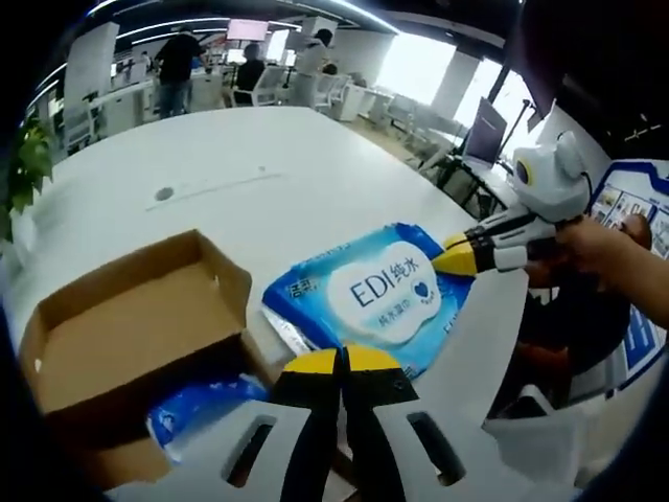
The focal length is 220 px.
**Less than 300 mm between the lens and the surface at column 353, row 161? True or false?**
false

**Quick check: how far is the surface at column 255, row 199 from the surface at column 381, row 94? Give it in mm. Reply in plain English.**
Going straight from the surface at column 255, row 199 to the surface at column 381, row 94 covers 4569 mm.

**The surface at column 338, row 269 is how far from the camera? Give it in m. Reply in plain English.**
From the lens, the surface at column 338, row 269 is about 0.161 m away.

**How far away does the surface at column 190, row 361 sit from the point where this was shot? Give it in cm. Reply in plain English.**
In this image, the depth of the surface at column 190, row 361 is roughly 10.8 cm.

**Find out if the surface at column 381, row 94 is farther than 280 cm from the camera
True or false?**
true

